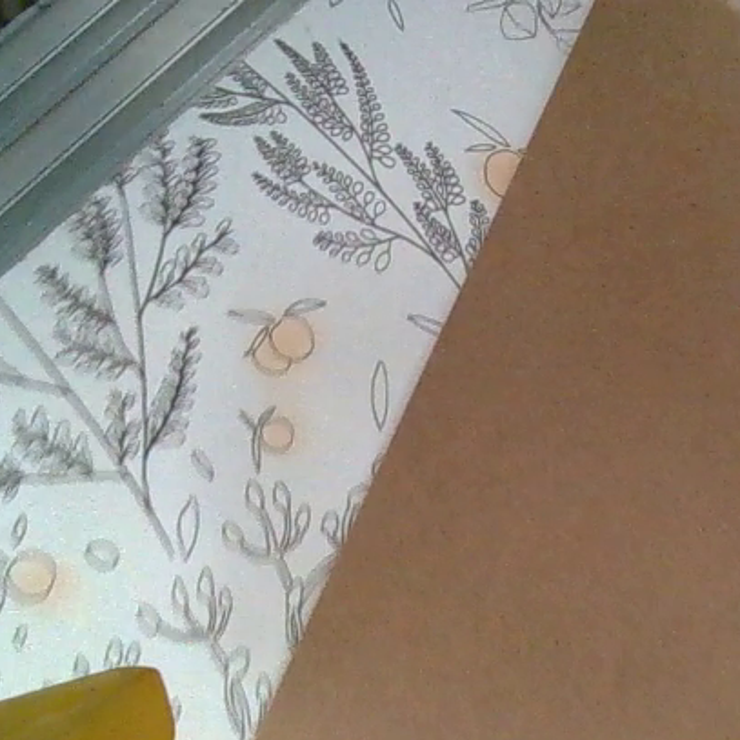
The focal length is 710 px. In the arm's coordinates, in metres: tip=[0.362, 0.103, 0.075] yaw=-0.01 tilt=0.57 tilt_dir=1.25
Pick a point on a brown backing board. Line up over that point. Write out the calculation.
Brown backing board: pixel (720, 440)
Spot straight below the gripper: (436, 624)
Gap right in the picture: about 0.066 m
Gap up in the picture: about 0.039 m
Picture right, in the arm's axes = (cos(yaw), sin(yaw)) = (cos(-0.01), sin(-0.01)) = (1.000, -0.010)
Picture up, in the arm's axes = (-sin(yaw), cos(yaw)) = (0.010, 1.000)
Move = gap right * picture right + gap up * picture up = 0.066 * (1.000, -0.010) + 0.039 * (0.010, 1.000) = (0.066, 0.038) m
New position = tip + move = (0.362, 0.103) + (0.066, 0.038) = (0.428, 0.141) m
Length of the move = sqrt(0.066^2 + 0.038^2) = 0.076 m
Already lined up (within 0.02 m)? 0.076 >= 0.02, so no
